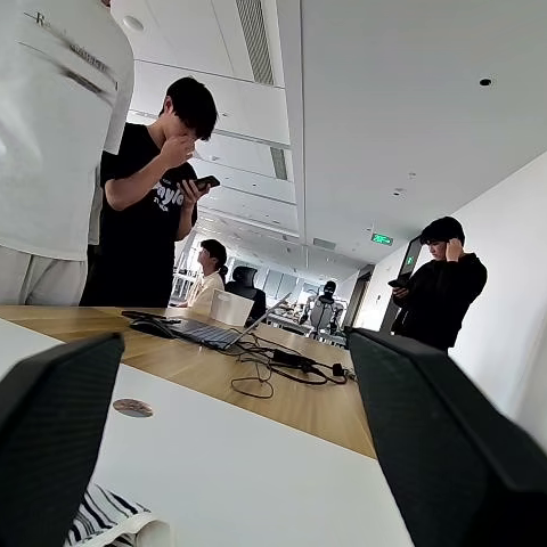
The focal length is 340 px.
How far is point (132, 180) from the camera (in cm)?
99.1
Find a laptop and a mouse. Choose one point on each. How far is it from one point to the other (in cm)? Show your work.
Laptop: pixel (207, 335), depth ≈ 87.7 cm
Mouse: pixel (149, 325), depth ≈ 80.9 cm
Offset across the image ≈ 13.2 cm
Depth offset = 87.7 - 80.9 = 6.8 cm
Total distance = √(offset across the image² + depth offset²) = √(13.2² + 6.8²) = 14.8 cm
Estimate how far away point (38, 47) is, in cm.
68.3
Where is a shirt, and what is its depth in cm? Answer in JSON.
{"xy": [27, 103], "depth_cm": 68.5}
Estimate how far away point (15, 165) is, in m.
0.690
